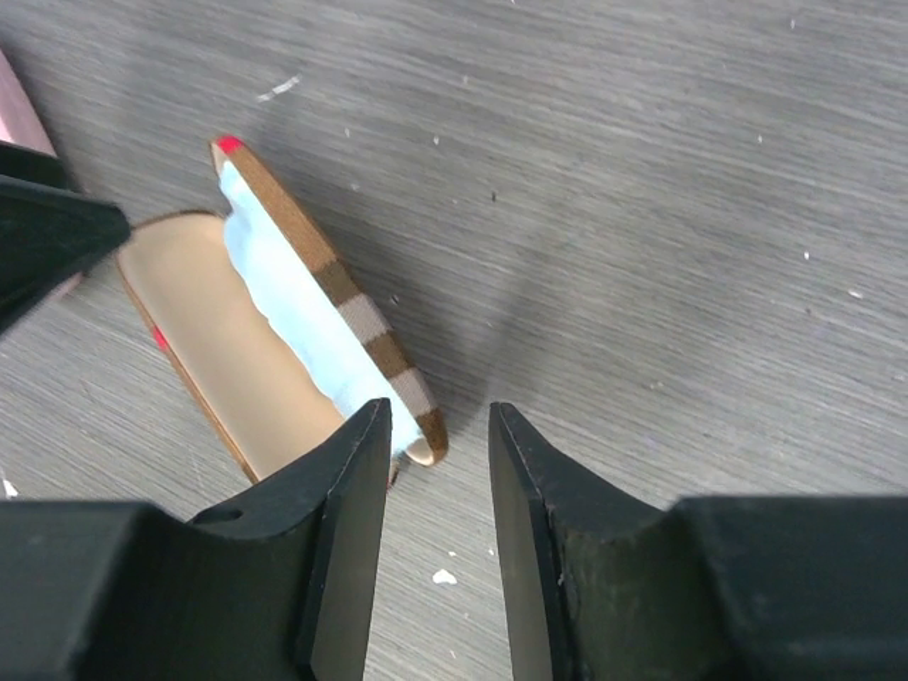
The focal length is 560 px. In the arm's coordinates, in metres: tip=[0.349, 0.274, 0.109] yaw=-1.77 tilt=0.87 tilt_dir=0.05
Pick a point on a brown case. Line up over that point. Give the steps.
Brown case: at (260, 397)
Spot straight below the gripper: (504, 379)
Offset right in the picture: about -0.099 m
Offset up in the picture: about -0.008 m
Picture right, in the arm's axes = (cos(yaw), sin(yaw)) = (cos(-1.77), sin(-1.77)) = (-0.198, -0.980)
Picture up, in the arm's axes = (-sin(yaw), cos(yaw)) = (0.980, -0.198)
Move = offset right * picture right + offset up * picture up = -0.099 * (-0.198, -0.980) + (-0.008) * (0.980, -0.198) = (0.012, 0.099) m
New position = tip + move = (0.349, 0.274) + (0.012, 0.099) = (0.361, 0.373) m
Length of the move = sqrt(0.012^2 + 0.099^2) = 0.100 m
Lined up to begin with (within 0.02 m)? 0.100 >= 0.02, so no
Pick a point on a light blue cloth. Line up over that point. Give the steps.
Light blue cloth: at (285, 291)
Spot straight below the gripper: (504, 379)
Offset right in the picture: about -0.092 m
Offset up in the picture: about 0.038 m
Picture right, in the arm's axes = (cos(yaw), sin(yaw)) = (cos(-1.77), sin(-1.77)) = (-0.198, -0.980)
Picture up, in the arm's axes = (-sin(yaw), cos(yaw)) = (0.980, -0.198)
Move = offset right * picture right + offset up * picture up = -0.092 * (-0.198, -0.980) + 0.038 * (0.980, -0.198) = (0.055, 0.083) m
New position = tip + move = (0.349, 0.274) + (0.055, 0.083) = (0.404, 0.357) m
Length of the move = sqrt(0.055^2 + 0.083^2) = 0.100 m
Lined up to begin with (within 0.02 m)? 0.100 >= 0.02, so no
